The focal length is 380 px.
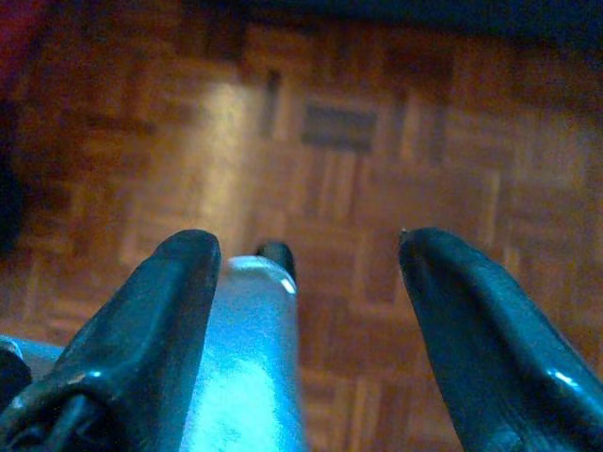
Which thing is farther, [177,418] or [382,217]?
[382,217]

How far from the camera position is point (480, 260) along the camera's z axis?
7.3 cm

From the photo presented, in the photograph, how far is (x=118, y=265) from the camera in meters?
0.662

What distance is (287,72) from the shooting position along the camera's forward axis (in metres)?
0.675

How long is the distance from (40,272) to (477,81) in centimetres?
85.4

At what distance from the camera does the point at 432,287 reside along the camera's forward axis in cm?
8.3

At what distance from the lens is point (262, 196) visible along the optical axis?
2.179ft

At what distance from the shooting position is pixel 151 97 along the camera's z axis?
67.7cm

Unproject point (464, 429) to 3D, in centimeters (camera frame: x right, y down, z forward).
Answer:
(3.1, 3.9, 7.0)

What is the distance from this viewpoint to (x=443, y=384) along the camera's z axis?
0.257 ft

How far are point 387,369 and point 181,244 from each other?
64.6 centimetres

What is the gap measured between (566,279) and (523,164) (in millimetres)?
219

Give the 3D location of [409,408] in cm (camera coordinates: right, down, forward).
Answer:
(19.2, 32.2, 65.0)

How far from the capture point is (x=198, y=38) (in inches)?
26.80

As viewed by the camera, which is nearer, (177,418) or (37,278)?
(177,418)

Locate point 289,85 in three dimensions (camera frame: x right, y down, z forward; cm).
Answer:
(-1.6, -24.6, 67.4)

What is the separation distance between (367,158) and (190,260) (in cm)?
62.1

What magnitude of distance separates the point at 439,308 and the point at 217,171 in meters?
0.621

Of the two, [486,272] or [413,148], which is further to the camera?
[413,148]

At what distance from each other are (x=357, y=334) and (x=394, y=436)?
0.186 m

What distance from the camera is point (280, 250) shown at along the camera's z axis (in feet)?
2.058
